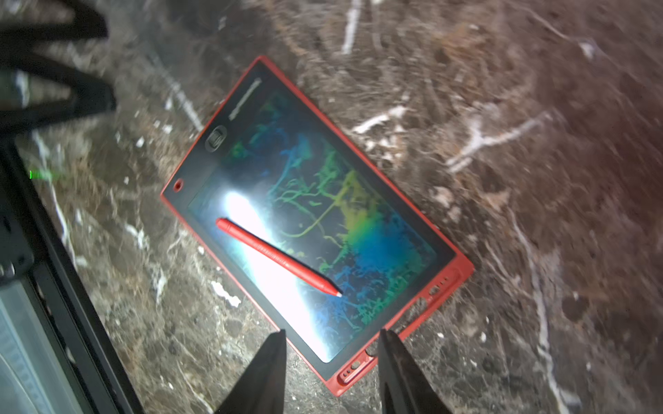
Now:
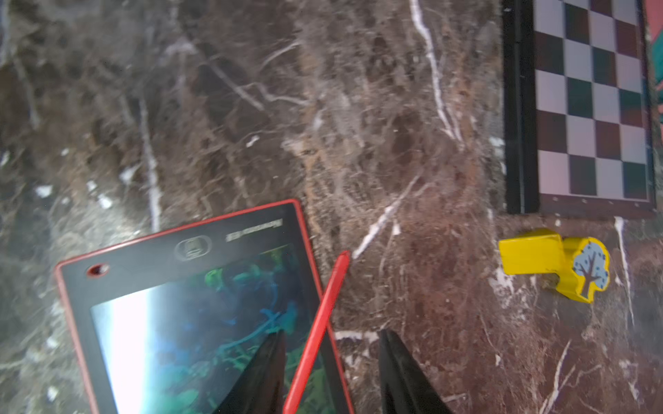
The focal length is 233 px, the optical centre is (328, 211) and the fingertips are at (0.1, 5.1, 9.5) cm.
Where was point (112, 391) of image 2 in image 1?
[222, 247]
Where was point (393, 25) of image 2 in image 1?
out of view
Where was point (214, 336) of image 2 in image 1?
[260, 188]
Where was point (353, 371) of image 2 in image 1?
[394, 150]
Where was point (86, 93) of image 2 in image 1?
[127, 71]
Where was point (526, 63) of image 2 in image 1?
out of view
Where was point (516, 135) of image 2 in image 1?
out of view
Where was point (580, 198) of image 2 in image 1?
out of view
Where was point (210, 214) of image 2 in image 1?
[222, 96]
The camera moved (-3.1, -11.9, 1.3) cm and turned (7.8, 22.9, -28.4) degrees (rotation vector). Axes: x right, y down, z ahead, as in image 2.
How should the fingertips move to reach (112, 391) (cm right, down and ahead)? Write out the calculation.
Match in image 1: (222, 247)
Lens distortion: small
With the camera's turn undone = (222, 247) rotated by (-7.8, -22.9, 28.4) degrees = (59, 193)
Shift in y = 193 − 391 = -198 px
Pixels from centre = 193 − 211 = -18 px
Depth = (focal length × move down − pixels from centre × move ahead) ÷ shift = (233 × (-11.9) − (-18) × 1.3) ÷ (-198) = (-2772.7 − (-23.4)) ÷ (-198) = -2749.3 ÷ (-198) = 13.9 cm
Right of the camera ≈ -13.0 cm
Down from the camera ≈ 10.0 cm
Offset = (right, down, depth) − fingertips = (-13.0, 10.0, 13.9) − (0.1, 5.1, 9.5) = (-13.1, 4.9, 4.4) cm
Between the fingers? no
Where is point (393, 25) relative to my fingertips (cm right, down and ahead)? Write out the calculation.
Match in image 1: out of view, so can't triangulate
Depth ≈ 20.2 cm
Right of the camera ≈ 5.6 cm
Down from the camera ≈ -15.1 cm
Offset = (right, down, depth) − fingertips = (5.6, -15.1, 20.2) − (0.1, 5.1, 9.5) = (5.5, -20.2, 10.7) cm
Between the fingers? no
